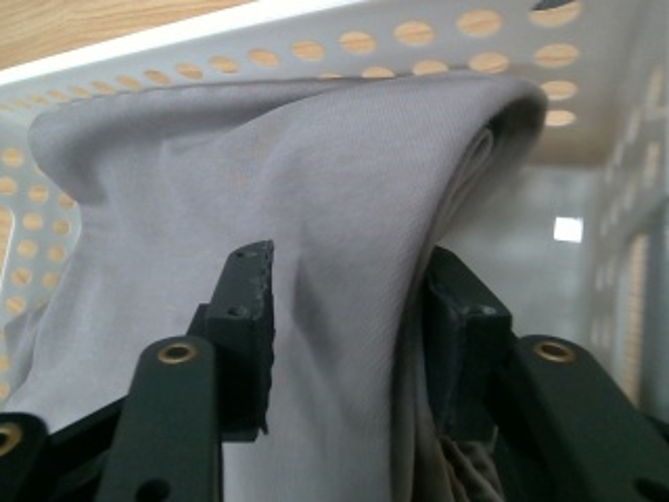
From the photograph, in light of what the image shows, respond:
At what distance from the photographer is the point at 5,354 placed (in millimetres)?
207

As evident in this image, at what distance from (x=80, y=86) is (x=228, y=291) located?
12.3 cm

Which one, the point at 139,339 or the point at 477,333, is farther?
the point at 139,339

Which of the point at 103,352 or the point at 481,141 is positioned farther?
the point at 103,352

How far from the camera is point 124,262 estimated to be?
197 millimetres

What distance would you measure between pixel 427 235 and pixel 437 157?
0.015 m

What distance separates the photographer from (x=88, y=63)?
5.50 inches

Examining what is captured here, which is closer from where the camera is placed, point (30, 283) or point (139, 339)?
point (139, 339)

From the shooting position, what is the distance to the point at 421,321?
9.2 centimetres

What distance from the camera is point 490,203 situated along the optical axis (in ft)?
0.486

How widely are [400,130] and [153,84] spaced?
9.1 cm

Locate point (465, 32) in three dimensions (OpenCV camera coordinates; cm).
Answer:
(2.8, -4.8, 10.1)

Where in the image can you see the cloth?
(277,210)

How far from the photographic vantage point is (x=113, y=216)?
0.654ft

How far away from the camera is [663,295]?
0.067 m

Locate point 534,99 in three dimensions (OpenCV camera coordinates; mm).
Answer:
(41, -31, 96)

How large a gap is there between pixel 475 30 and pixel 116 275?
172 mm

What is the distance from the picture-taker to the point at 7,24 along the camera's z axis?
32.6 cm
